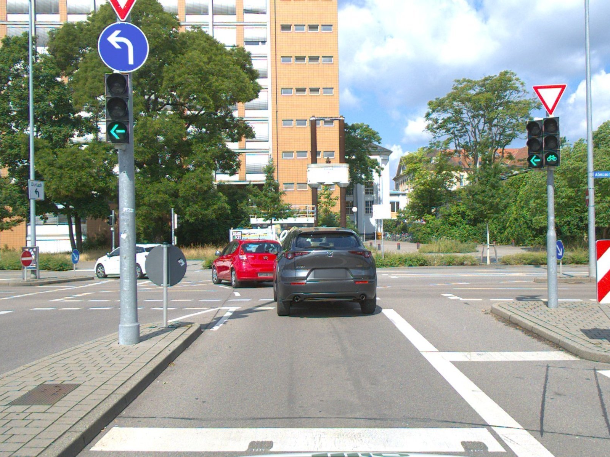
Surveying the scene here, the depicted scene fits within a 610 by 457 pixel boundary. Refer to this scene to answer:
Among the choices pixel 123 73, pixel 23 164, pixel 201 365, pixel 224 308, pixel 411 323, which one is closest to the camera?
pixel 201 365

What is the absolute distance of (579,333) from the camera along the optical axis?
8.12 meters

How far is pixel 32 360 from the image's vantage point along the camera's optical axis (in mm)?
7497

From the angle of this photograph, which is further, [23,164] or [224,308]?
[23,164]

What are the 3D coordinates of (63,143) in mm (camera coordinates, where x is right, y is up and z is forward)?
(-19196, 6453, 49711)

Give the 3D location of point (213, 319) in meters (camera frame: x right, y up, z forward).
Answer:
(-1.60, -1.52, 10.85)

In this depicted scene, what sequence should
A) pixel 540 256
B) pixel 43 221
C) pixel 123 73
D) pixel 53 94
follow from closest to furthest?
pixel 123 73
pixel 540 256
pixel 53 94
pixel 43 221

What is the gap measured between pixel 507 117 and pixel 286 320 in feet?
173

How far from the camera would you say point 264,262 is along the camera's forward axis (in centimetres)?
1853

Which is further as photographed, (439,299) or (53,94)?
(53,94)

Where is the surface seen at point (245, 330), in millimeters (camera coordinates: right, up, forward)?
(-907, -1491, 9509)

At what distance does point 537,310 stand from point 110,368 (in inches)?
276

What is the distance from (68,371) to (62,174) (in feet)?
128

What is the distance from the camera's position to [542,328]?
8.73 meters

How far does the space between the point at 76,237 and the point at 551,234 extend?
43502mm

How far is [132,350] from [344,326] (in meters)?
3.56

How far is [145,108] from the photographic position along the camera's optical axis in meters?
50.9

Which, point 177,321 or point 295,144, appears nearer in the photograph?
point 177,321

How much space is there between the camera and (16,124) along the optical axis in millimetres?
50363

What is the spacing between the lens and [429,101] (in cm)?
6186

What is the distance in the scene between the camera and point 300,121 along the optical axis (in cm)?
7362

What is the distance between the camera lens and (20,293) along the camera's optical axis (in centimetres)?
1897

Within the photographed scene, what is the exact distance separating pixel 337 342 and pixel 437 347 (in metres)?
1.33
